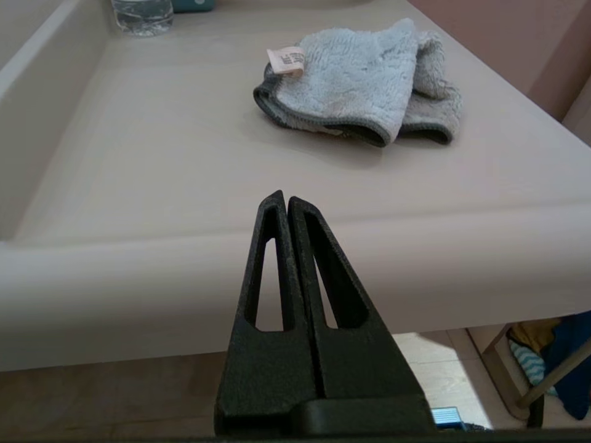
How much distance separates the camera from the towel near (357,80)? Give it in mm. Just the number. 269
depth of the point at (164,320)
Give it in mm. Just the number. 201
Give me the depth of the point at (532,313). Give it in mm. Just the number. 254
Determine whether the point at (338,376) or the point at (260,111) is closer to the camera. point at (338,376)
